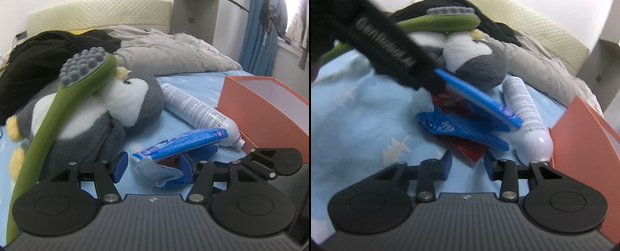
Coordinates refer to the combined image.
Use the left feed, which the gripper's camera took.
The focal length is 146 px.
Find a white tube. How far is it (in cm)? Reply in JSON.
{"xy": [196, 108], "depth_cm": 29.7}
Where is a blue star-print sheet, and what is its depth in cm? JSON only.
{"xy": [192, 84], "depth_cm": 48.8}
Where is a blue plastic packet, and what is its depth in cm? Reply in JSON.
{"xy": [179, 143], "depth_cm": 18.1}
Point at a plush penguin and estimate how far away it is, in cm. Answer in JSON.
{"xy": [108, 115], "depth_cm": 22.1}
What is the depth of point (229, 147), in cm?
27.0
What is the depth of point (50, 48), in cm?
29.5
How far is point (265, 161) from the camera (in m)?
0.143
